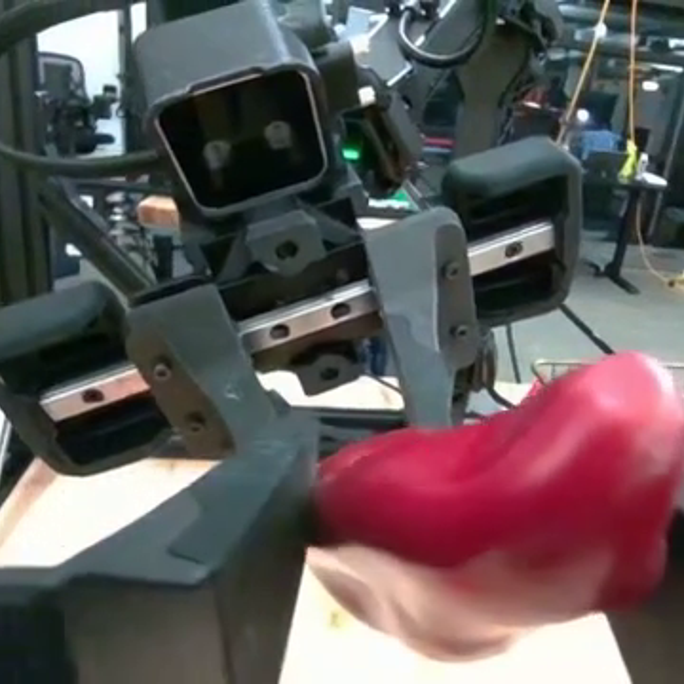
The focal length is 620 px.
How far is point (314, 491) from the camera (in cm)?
9.4
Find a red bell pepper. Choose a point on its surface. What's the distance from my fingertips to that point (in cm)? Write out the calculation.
Where the fingertips would meet: at (457, 444), depth ≈ 10.9 cm
Red bell pepper: at (494, 519), depth ≈ 6.9 cm
Ahead = object depth - fingertip depth = 6.9 - 10.9 = -4.0 cm
Right of the fingertips ≈ 0.0 cm
Down from the fingertips ≈ 0.2 cm
Total distance = √(ahead² + right² + down²) = √((-4.0)² + 0.0² + 0.2²) = 4.0 cm
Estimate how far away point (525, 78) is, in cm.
48.1
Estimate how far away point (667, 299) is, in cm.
418.1
